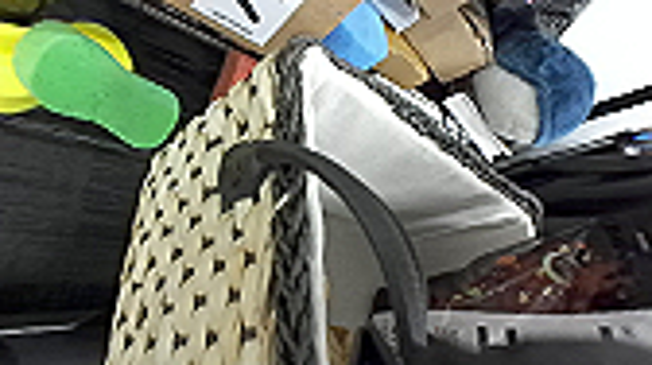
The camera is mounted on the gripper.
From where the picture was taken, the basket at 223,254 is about 0.150 m away.
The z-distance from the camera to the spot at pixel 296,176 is 0.141 m.
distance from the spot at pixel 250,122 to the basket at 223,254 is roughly 0.064 m
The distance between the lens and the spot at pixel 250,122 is 0.168 m.
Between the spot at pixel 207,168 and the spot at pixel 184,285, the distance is 0.058 m.
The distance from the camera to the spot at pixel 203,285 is 0.152 m.
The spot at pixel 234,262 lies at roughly 0.144 m from the camera.
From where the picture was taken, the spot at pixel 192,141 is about 0.201 m away.
